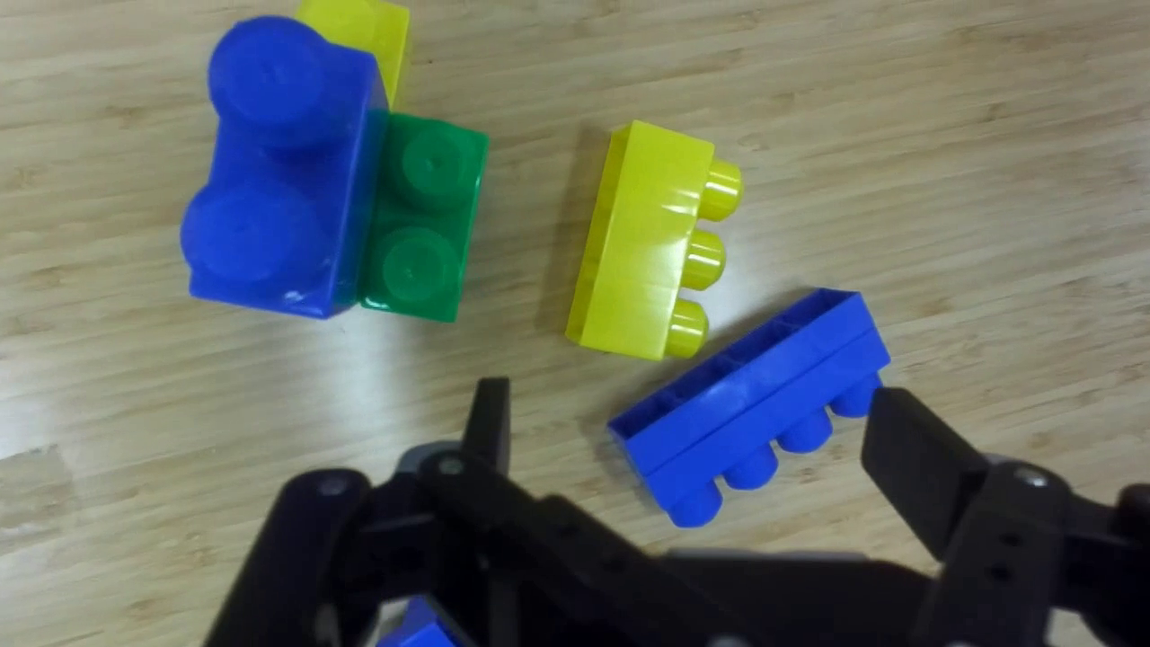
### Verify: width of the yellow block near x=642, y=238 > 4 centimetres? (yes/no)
Yes

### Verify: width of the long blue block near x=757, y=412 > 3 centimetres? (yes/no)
Yes

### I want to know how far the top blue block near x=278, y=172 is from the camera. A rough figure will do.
15 centimetres

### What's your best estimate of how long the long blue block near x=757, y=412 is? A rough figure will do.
12 centimetres

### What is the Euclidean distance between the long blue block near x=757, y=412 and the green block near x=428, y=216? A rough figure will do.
16 centimetres

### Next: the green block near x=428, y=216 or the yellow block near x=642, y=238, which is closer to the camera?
The green block

